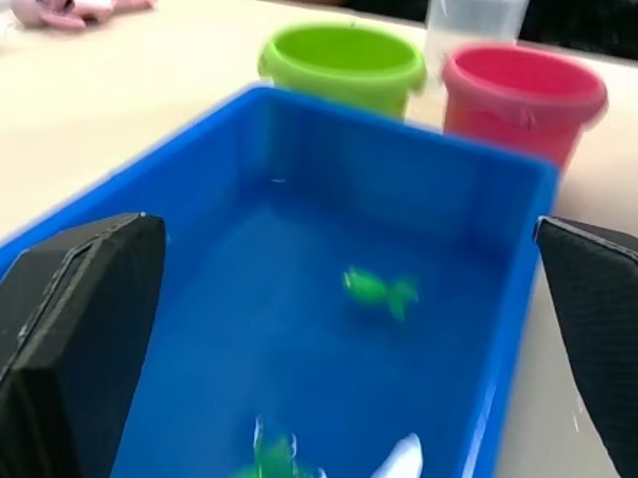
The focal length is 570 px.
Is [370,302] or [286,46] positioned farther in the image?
[286,46]

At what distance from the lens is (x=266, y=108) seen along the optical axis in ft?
1.176

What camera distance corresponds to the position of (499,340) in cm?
20.3

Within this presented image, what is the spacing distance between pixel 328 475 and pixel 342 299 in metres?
0.108

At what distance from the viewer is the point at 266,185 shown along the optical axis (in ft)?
1.272

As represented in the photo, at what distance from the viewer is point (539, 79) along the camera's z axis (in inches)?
16.67

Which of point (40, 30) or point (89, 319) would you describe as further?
point (40, 30)

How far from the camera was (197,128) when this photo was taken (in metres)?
0.322

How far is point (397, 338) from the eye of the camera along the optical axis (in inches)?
11.23

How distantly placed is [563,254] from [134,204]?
237 millimetres

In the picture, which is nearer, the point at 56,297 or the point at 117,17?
the point at 56,297

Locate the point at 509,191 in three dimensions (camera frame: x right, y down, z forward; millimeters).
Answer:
(106, -26, 311)

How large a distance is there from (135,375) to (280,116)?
11.33 inches

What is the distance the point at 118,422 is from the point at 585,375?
0.219 ft

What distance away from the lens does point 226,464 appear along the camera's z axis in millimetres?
225

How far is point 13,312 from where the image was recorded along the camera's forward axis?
2.44 inches

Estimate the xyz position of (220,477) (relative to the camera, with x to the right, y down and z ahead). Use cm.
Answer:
(-3.8, 9.1, 22.1)

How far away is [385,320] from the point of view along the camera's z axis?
0.972 ft

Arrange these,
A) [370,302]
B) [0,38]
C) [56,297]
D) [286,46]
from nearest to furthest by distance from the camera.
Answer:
[56,297], [370,302], [286,46], [0,38]

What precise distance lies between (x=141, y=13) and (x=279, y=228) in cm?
51.5

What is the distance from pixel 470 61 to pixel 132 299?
15.16 inches

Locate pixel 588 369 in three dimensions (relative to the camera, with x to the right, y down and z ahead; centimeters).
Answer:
(4.0, 1.9, 8.3)

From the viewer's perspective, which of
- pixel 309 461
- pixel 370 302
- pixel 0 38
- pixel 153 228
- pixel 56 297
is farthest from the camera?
pixel 0 38
